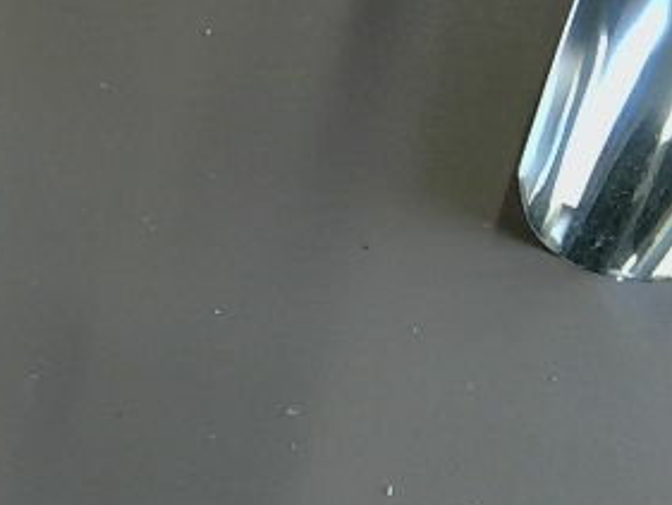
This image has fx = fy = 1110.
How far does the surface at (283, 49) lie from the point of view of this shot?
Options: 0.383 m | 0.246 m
0.383 m
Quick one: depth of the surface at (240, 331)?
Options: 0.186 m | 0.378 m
0.378 m
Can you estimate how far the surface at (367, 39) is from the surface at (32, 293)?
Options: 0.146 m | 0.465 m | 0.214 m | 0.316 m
0.146 m
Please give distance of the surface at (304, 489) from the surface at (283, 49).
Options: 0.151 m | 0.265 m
0.151 m
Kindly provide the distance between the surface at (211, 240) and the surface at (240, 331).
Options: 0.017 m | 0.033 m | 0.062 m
0.033 m
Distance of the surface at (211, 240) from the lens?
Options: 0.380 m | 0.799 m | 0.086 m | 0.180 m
0.380 m
